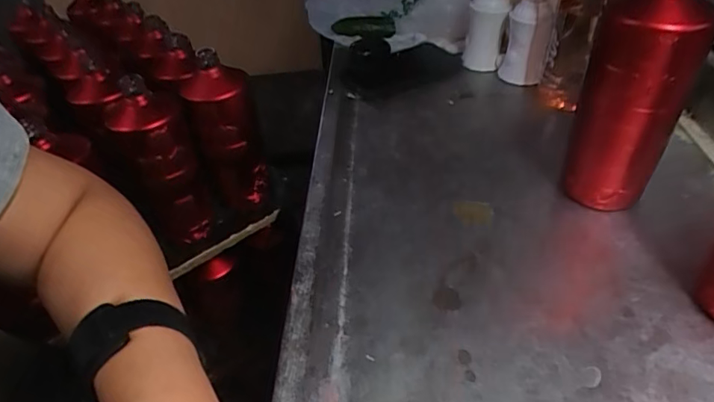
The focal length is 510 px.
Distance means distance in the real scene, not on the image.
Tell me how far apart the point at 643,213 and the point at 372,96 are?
39.6cm

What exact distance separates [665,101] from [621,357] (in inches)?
8.56

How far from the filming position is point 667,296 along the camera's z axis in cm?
41.1

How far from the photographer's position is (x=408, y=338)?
0.389 meters

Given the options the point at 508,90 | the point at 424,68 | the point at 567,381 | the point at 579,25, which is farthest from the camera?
the point at 424,68

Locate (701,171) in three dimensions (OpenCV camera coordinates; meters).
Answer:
(0.392, -0.034, 0.575)

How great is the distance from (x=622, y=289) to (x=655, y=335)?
0.144 ft

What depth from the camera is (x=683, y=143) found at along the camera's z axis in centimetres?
61.2

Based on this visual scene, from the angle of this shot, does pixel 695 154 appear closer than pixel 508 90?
Yes

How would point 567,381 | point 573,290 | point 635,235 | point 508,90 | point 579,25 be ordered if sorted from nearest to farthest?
point 567,381
point 573,290
point 635,235
point 579,25
point 508,90

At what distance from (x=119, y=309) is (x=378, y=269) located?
9.29 inches

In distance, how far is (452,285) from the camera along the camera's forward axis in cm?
43.3

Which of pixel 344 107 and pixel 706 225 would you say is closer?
pixel 706 225

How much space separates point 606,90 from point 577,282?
18.2cm

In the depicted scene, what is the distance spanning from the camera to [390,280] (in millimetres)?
441

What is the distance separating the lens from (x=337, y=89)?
0.726 m

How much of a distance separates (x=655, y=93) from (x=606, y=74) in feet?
0.145

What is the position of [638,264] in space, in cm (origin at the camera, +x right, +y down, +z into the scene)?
(24.4, 5.5, 43.9)

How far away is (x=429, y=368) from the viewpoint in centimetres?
36.7

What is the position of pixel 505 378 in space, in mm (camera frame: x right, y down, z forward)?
(105, 126, 358)

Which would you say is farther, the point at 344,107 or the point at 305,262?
the point at 344,107

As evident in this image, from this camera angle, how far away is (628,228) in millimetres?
475

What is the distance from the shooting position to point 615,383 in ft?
1.155
